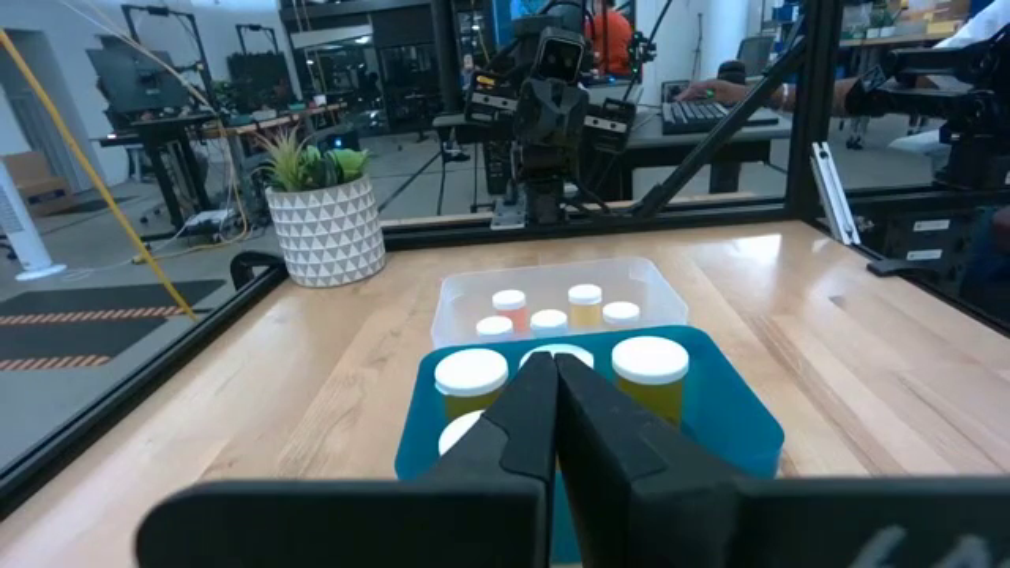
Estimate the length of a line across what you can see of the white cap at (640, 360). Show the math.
Real size: about 4.3 cm
Endpoints: (613, 360), (688, 360)
Apparent size = 688 - 613 = 75 px
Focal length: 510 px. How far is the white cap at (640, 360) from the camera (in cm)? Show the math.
Distance from the camera = focal length * real size / apparent size = 510 * 4.3 / 75 = 29.2 cm
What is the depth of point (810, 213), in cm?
70.8
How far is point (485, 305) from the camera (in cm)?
46.4
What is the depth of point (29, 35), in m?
4.234
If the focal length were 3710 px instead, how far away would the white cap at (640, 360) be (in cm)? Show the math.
Distance from the camera = focal length * real size / apparent size = 3710 * 4.3 / 75 = 212.7 cm
